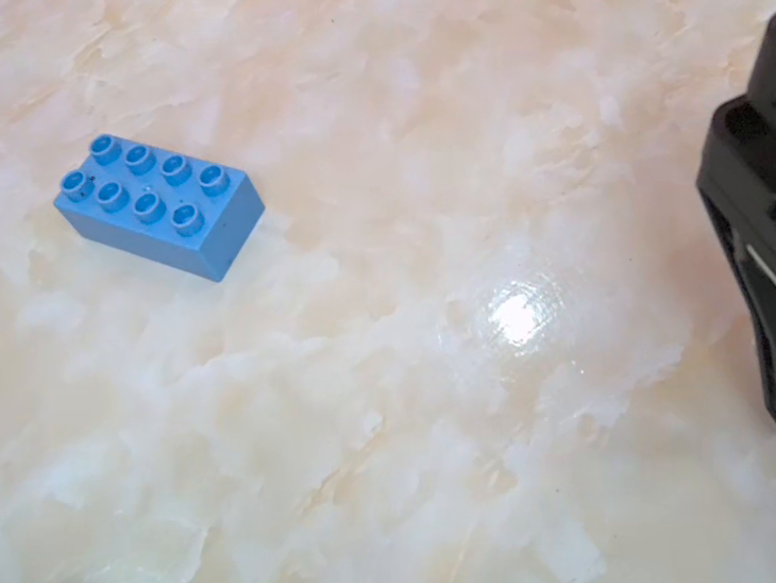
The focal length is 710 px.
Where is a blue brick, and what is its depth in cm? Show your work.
Position in the image: (155, 203)
Edges: (69, 172), (250, 233)
Span in the image = sqrt((250 - 69)^2 + (233 - 172)^2) = 191 px
Real span ≈ 6.6 cm
Distance from the camera = focal length * real span / span in the image = 710 * 6.6 / 191 = 24.5 cm
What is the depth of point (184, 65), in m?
0.31
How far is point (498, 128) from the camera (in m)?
0.26
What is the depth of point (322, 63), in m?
0.30
